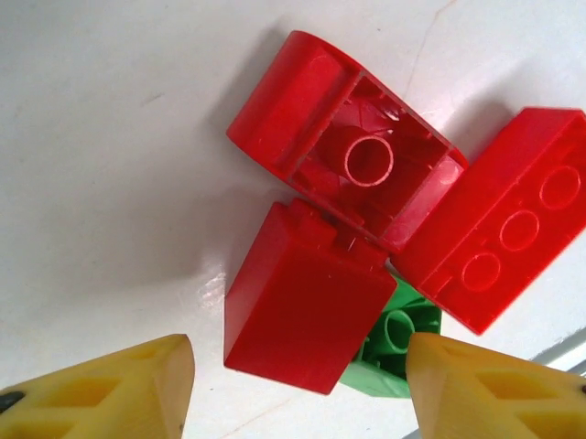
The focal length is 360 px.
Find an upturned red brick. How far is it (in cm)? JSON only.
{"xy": [348, 155], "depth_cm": 8.6}
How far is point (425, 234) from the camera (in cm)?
10.6
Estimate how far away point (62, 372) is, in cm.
7.1
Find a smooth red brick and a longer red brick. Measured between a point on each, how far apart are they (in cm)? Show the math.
Smooth red brick: pixel (307, 297), depth ≈ 8.9 cm
Longer red brick: pixel (508, 229), depth ≈ 10.3 cm
Gap across the image ≈ 6.1 cm
Depth gap = 10.3 - 8.9 = 1.4 cm
Distance = √(gap across the image² + depth gap²) = √(6.1² + 1.4²) = 6.3 cm
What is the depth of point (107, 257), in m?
0.108
